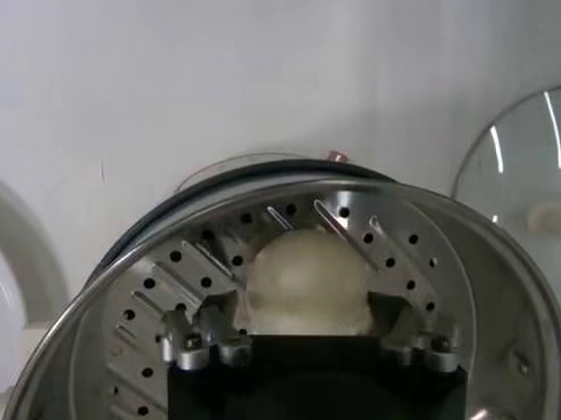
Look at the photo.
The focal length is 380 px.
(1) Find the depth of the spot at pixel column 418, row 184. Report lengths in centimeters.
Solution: Depth: 40.4 cm.
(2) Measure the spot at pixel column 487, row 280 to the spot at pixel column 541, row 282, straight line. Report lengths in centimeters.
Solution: It comes to 5.9 cm.
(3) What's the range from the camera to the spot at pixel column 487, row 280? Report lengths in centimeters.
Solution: It's about 24.6 cm away.
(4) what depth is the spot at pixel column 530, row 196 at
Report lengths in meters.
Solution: It's 0.432 m away.
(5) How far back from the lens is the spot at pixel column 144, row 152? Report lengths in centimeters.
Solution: Roughly 34.3 cm from the viewpoint.
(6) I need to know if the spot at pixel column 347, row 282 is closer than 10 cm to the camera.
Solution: no
